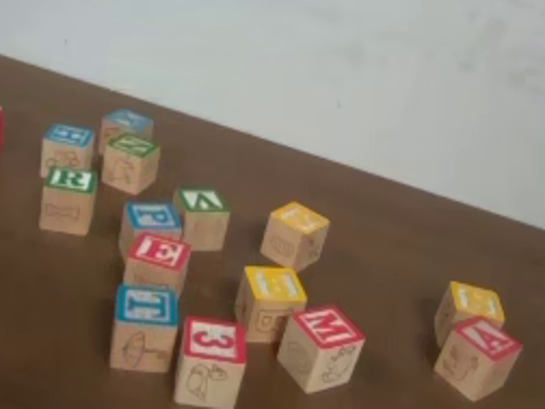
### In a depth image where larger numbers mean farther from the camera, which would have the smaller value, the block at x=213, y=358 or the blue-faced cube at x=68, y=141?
the block

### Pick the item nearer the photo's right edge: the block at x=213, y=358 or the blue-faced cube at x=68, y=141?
the block

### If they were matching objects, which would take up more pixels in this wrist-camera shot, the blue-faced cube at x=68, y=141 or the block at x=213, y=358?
the block

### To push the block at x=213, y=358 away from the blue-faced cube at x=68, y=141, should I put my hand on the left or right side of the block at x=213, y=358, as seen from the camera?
left

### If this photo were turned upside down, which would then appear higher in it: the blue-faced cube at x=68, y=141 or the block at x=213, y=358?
the block

